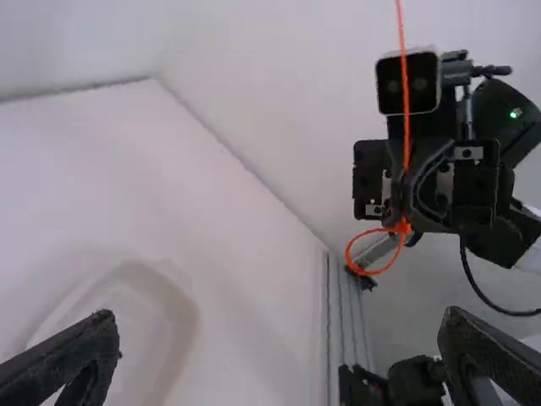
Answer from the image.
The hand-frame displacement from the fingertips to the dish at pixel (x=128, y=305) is 185 mm to the left, 215 mm down and 238 mm forward.
